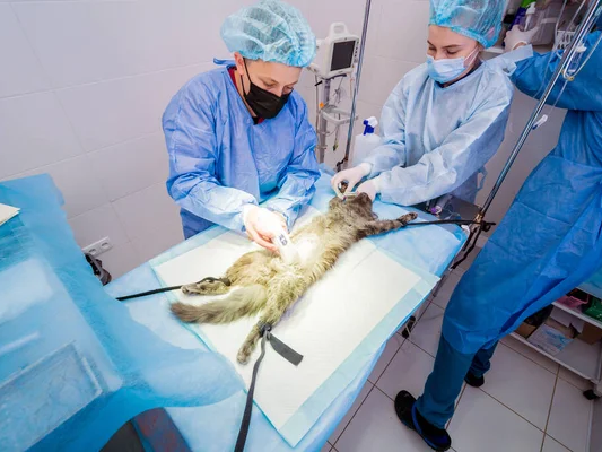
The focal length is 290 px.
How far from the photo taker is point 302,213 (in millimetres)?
1659

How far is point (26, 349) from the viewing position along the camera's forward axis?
0.62 meters

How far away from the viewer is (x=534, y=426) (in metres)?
1.89

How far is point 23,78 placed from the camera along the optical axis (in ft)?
5.35

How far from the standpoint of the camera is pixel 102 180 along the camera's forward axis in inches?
83.2

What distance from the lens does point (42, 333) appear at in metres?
0.66

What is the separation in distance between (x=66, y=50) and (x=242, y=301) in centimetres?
181

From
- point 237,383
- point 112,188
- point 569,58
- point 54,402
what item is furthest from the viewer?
point 112,188

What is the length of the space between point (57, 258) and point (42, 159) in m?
1.31

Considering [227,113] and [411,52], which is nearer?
[227,113]

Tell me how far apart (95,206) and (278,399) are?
79.4 inches

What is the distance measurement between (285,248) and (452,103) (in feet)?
3.92

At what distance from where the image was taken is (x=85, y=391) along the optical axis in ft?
1.83

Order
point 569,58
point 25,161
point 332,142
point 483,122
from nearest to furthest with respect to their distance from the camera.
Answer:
point 569,58 < point 483,122 < point 25,161 < point 332,142

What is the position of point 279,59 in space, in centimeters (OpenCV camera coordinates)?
(-9, -71, 124)

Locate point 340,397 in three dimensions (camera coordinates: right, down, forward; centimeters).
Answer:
(12, 52, 88)

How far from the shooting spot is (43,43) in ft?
5.35

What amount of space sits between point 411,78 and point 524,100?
1275 mm

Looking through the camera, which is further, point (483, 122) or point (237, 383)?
point (483, 122)

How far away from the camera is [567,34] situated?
4.39 feet

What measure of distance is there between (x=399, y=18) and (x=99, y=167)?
2.71 m

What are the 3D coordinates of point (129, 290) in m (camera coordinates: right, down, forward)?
(-0.68, 0.26, 1.17)

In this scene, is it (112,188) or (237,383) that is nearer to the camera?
(237,383)
